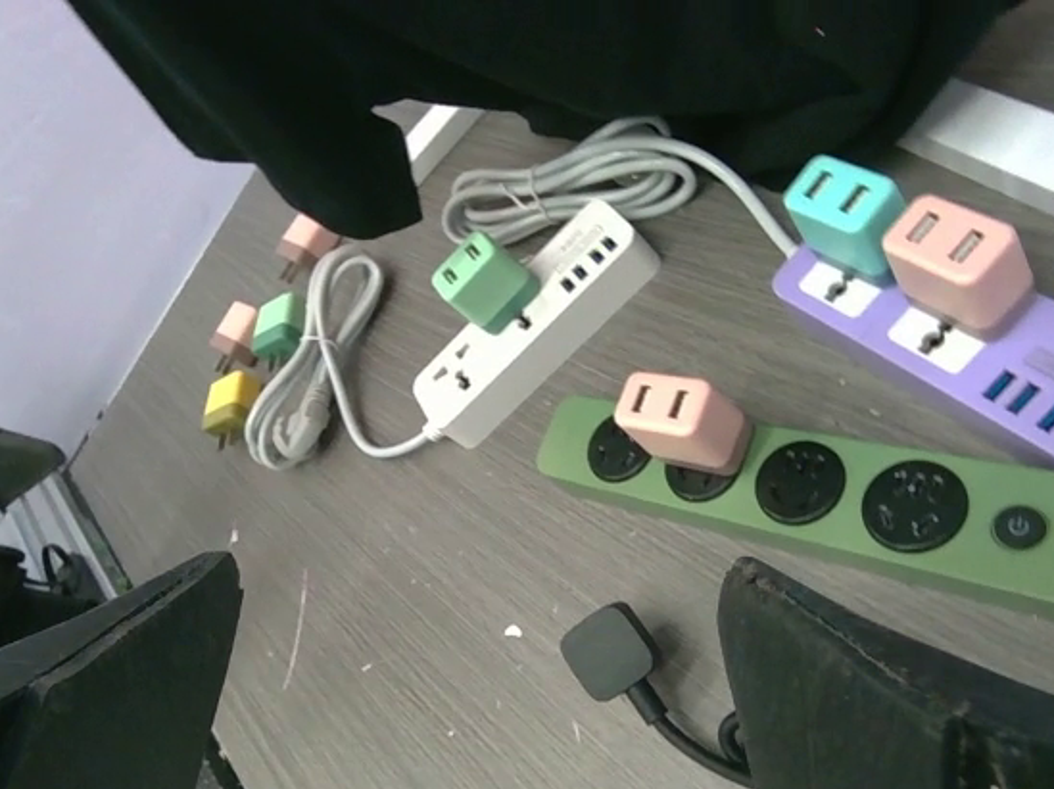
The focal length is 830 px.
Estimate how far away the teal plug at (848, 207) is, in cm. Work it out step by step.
True size ≈ 3.9 cm
Opposite edges: (827, 261), (864, 168)
Size in pixels = √((864 - 827)² + (261 - 168)²) = 100 px
Distance from the camera = focal length · true size / size in pixels = 830 · 3.9 / 100 = 32.4 cm
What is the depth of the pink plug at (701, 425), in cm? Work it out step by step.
True size ≈ 5.6 cm
Opposite edges: (618, 405), (748, 437)
Size in pixels = √((748 - 618)² + (437 - 405)²) = 134 px
Distance from the camera = focal length · true size / size in pixels = 830 · 5.6 / 134 = 34.7 cm
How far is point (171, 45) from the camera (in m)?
0.330
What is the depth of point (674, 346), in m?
0.435
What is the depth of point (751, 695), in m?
0.129
